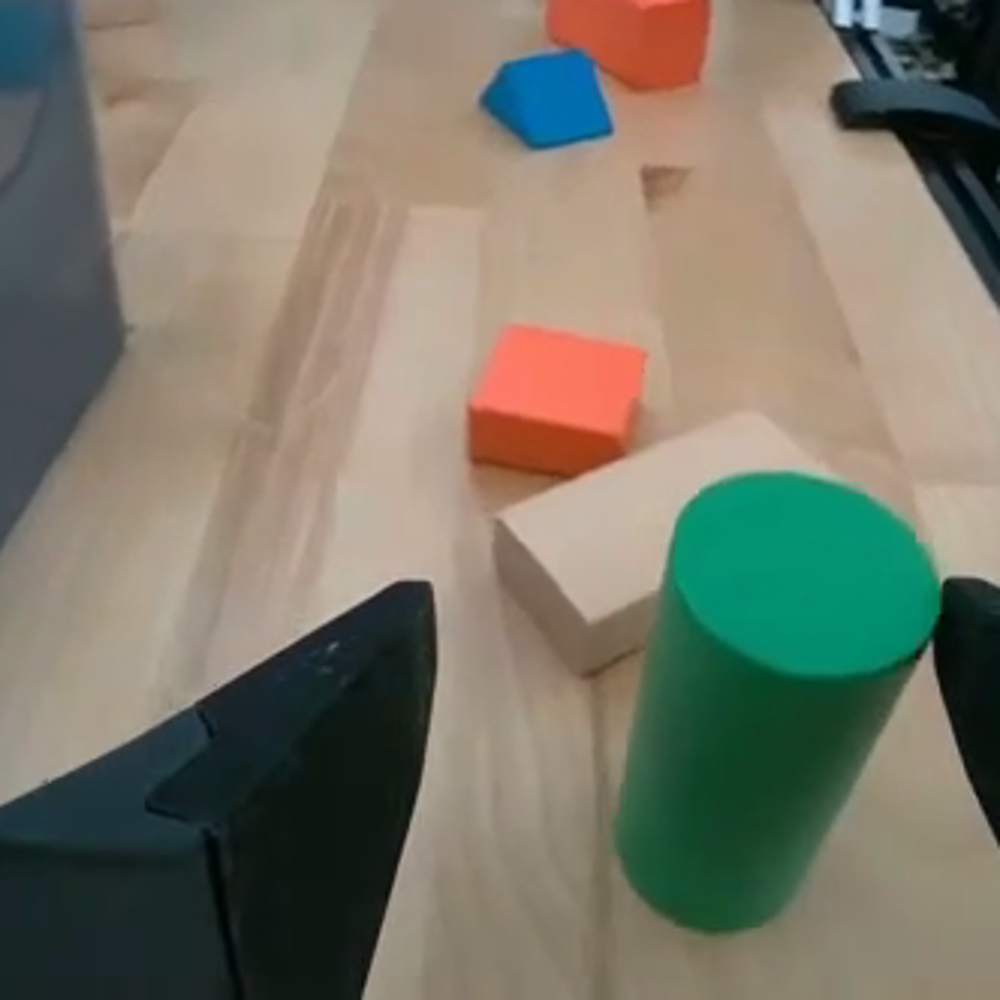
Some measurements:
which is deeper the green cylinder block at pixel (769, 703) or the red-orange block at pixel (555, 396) Looking at the green cylinder block at pixel (769, 703) and the red-orange block at pixel (555, 396), the one further back is the red-orange block.
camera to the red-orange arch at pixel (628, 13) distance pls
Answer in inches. The red-orange arch at pixel (628, 13) sits 12.9 in from the camera.
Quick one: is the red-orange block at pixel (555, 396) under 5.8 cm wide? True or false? True.
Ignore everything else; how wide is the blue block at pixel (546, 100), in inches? For the blue block at pixel (546, 100), the width is 1.4 in.
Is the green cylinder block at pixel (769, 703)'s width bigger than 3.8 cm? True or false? False.
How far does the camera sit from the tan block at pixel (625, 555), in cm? The camera sees the tan block at pixel (625, 555) at a depth of 16.6 cm.
